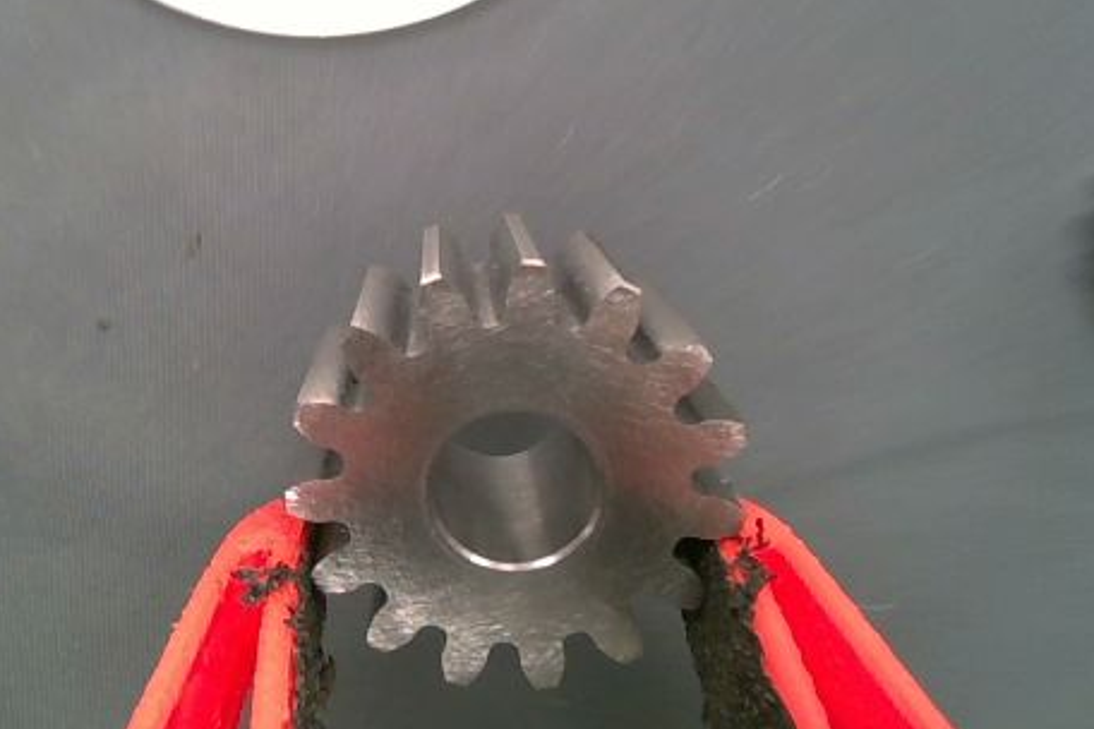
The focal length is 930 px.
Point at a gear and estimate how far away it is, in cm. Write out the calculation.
Position in the image: (569, 468)
Endpoints: (366, 584), (674, 313)
Span in the image = √((674 - 366)² + (584 - 313)²) = 410 px
True span ≈ 3.7 cm
Depth = focal length · true span / span in the image = 930 · 3.7 / 410 = 8.4 cm
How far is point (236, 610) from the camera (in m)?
0.077
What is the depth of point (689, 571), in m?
0.083
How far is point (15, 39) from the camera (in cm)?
16.6
